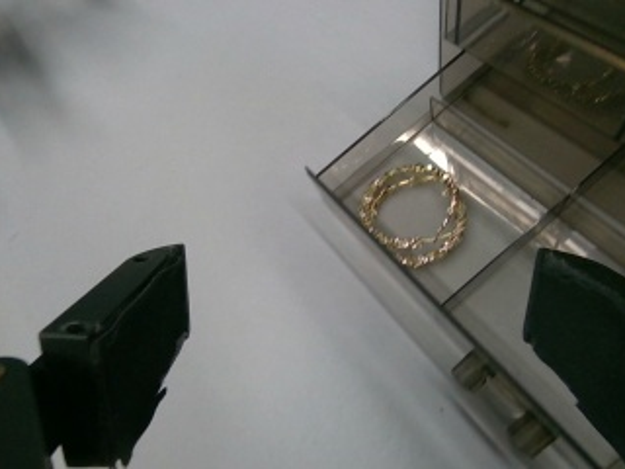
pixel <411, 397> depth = 162 mm.
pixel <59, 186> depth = 263 mm.
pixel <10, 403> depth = 53 mm.
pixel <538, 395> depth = 151 mm.
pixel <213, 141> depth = 243 mm.
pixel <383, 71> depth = 229 mm.
